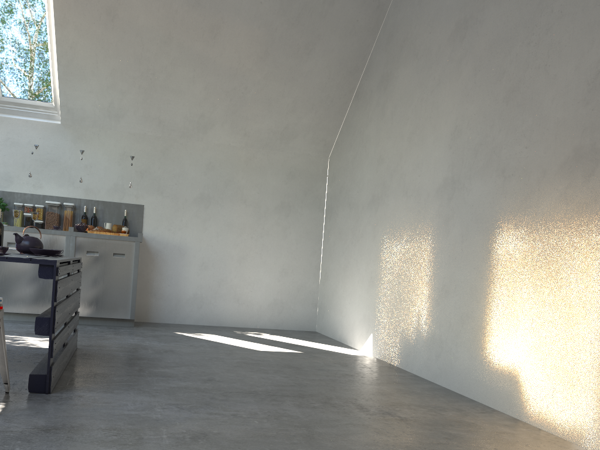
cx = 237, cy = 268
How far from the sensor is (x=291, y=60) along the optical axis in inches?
230

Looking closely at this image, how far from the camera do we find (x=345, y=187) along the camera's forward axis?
20.7 ft

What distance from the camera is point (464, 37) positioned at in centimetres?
415

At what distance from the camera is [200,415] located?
9.36ft

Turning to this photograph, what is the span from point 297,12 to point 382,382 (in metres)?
3.91

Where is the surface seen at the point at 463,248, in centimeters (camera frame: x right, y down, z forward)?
(176, -16, 398)

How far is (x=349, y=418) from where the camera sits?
3.03 metres

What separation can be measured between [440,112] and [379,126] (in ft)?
3.76

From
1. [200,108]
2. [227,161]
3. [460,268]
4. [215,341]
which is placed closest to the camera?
[460,268]

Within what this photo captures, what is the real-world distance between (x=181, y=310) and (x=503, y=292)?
4008mm

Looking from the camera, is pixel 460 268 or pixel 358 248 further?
pixel 358 248

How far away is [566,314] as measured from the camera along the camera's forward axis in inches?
118

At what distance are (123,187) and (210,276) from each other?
156 cm

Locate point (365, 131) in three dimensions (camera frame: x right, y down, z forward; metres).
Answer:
(1.49, -1.56, 5.84)

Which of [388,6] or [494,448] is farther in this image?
[388,6]

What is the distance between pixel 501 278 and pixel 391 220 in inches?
66.9

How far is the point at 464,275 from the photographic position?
3948 millimetres

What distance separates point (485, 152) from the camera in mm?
3804

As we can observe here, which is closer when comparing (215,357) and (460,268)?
(460,268)

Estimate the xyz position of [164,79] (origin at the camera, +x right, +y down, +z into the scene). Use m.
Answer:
(-0.80, -2.18, 5.91)

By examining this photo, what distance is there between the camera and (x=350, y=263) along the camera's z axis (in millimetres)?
6030

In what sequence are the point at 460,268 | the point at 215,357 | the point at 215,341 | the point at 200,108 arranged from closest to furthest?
1. the point at 460,268
2. the point at 215,357
3. the point at 215,341
4. the point at 200,108

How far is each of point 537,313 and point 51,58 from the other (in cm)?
539
